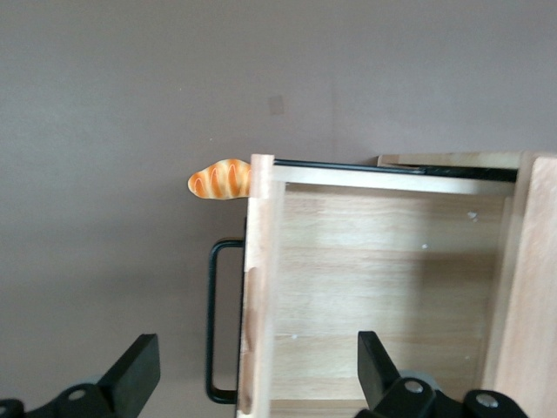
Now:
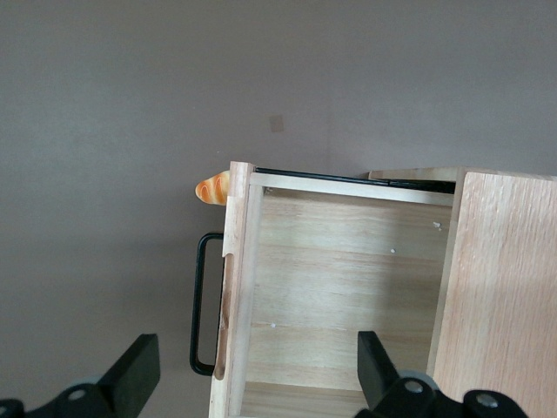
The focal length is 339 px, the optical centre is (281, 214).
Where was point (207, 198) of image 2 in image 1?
[202, 193]
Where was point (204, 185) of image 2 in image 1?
[198, 177]
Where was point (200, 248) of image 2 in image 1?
[212, 259]
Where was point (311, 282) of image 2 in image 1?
[335, 286]
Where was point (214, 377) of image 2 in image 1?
[240, 411]
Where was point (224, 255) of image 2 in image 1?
[248, 270]
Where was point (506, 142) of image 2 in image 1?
[519, 119]
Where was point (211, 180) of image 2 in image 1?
[206, 172]
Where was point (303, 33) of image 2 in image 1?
[302, 0]
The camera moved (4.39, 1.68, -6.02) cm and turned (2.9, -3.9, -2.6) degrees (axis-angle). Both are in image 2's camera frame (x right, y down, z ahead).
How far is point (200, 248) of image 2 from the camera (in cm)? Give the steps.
Same point in image 1: (212, 259)
Lens distortion: small
Without the rotation = (212, 259) rotated by (-2.9, 3.9, 2.6) degrees = (233, 273)
Disparity in x = 233 - 200 = 33 px
Pixels from centre = 233 - 281 = -48 px
Depth = (focal length · move right - pixels from centre · move ahead) / disparity = (339 · 4.39 - (-48) · (-6.02)) / 33 = (1488.21 - 288.96) / 33 = 1199.25 / 33 = 36.3 cm
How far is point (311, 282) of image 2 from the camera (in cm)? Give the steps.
Same point in image 1: (335, 286)
Lens distortion: small
Without the rotation = (335, 286) rotated by (-2.9, 3.9, 2.6) degrees = (356, 308)
Disparity in x = 356 - 311 = 45 px
Pixels from centre = 356 - 281 = 75 px
Depth = (focal length · move right - pixels from centre · move ahead) / disparity = (339 · 4.39 - 75 · (-6.02)) / 45 = (1488.21 - (-451.5)) / 45 = 1939.71 / 45 = 43.1 cm
